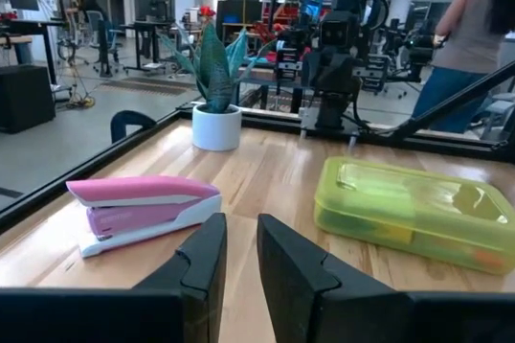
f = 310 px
Is `depth(the pink stapler at (141, 207)) - depth(the potted plant at (214, 65))` positive or negative? Format: JSON

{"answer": "negative"}

Is the yellow-green translucent box at (436, 216) lost if only the left half of the frame is kept? Format: JSON

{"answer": "yes"}

